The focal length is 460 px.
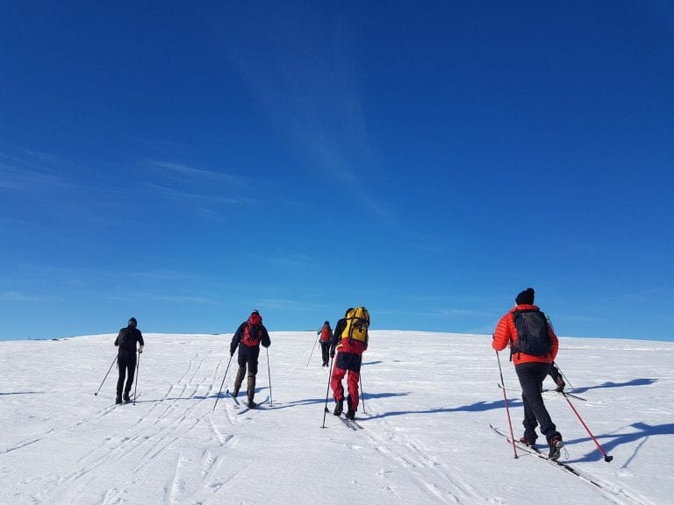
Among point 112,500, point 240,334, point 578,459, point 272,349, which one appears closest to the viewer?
point 112,500

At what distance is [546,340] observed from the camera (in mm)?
5816

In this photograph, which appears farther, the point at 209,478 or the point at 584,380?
the point at 584,380

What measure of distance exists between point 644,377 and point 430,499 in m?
13.9

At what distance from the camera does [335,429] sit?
765 cm

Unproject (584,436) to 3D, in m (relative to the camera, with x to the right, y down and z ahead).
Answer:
(3.76, 2.80, 7.07)

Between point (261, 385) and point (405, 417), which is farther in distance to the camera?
point (261, 385)

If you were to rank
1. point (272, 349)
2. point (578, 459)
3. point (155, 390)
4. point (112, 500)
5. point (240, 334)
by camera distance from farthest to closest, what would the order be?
point (272, 349)
point (155, 390)
point (240, 334)
point (578, 459)
point (112, 500)

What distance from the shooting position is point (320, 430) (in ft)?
24.7

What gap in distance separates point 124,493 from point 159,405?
6581 mm

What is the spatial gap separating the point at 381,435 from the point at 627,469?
10.6 ft

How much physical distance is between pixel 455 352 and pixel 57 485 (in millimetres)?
23333

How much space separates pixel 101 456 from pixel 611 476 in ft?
19.4

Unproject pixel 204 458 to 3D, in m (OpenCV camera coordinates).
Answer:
(-1.62, 2.52, 5.69)

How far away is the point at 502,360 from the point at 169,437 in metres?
19.3

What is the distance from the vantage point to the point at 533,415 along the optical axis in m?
6.26

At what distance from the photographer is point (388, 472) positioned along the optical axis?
512 centimetres

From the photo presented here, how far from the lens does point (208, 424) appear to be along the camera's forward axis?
26.5ft

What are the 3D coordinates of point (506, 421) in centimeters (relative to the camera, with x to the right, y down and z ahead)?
(306, 304, 835)

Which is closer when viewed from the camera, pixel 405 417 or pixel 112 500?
pixel 112 500

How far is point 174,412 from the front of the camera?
373 inches

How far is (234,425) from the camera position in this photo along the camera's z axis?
317 inches

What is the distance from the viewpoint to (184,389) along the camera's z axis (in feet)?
43.2
